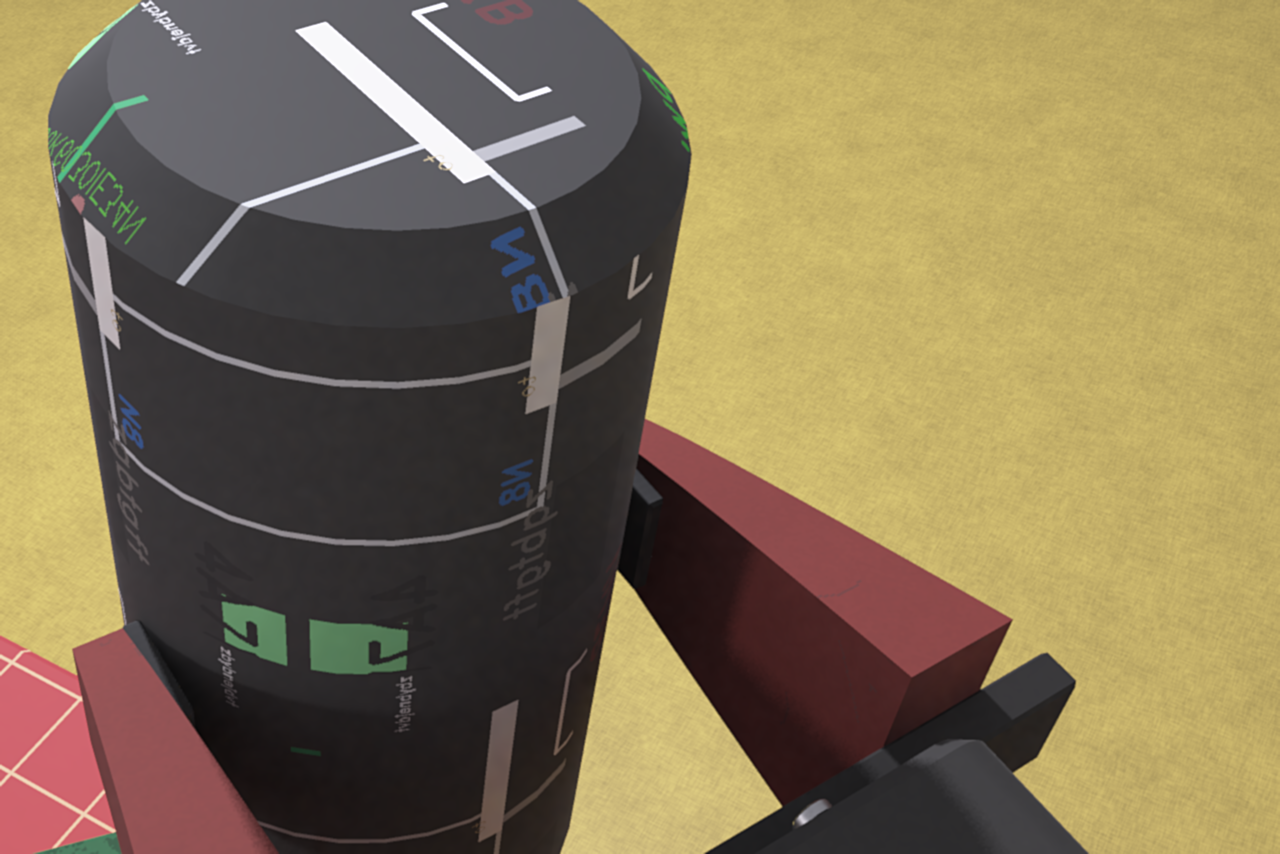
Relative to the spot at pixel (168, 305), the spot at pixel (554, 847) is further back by 3.6 inches.
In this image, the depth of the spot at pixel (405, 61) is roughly 6.2 inches.
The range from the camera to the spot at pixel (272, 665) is 6.8 inches.
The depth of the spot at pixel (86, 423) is 72.6 inches.
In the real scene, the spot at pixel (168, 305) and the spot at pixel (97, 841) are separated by 10.5 inches, point to point.
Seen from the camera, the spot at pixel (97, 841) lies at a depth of 14.5 inches.
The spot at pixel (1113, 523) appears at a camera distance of 65.3 inches.
